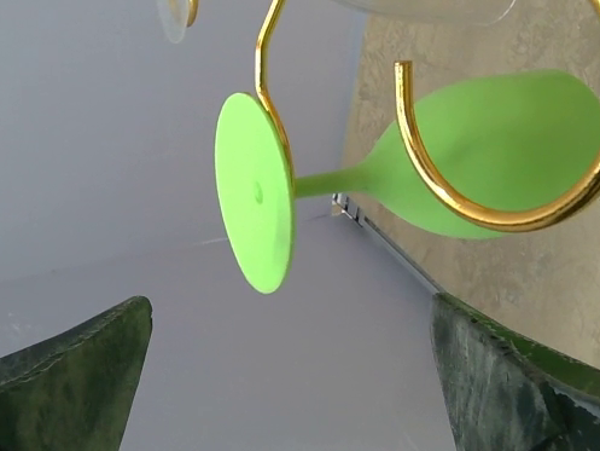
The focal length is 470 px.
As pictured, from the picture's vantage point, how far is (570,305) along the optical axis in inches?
15.81

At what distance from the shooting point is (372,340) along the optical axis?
54.1 centimetres

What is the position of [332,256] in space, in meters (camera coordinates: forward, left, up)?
(0.661, -0.046, -0.044)

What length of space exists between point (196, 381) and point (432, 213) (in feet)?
1.156

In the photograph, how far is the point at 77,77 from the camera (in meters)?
0.477

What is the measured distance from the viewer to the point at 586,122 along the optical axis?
0.213 meters

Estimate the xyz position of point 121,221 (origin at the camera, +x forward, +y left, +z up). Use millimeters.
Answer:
(585, 220, 4)

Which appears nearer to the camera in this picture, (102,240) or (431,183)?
(431,183)

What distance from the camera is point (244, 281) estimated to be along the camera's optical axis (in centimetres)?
60.5

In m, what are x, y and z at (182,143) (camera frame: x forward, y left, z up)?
(0.567, 0.140, 0.098)

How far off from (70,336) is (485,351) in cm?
9.3

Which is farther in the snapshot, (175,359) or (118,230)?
(118,230)

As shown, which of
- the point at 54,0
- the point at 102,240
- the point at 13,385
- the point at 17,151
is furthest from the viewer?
the point at 102,240

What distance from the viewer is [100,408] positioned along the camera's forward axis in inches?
4.44

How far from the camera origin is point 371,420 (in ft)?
1.501

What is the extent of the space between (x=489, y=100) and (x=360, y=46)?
41.8 cm

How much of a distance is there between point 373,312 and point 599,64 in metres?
0.354

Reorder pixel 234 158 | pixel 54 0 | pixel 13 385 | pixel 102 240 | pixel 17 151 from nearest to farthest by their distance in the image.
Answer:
pixel 13 385, pixel 234 158, pixel 54 0, pixel 17 151, pixel 102 240

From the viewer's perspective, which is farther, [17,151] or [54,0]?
[17,151]

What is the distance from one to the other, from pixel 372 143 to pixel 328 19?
0.520 feet

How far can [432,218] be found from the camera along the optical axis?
211mm

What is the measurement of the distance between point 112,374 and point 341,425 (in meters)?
0.375

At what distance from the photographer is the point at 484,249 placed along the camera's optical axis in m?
0.476
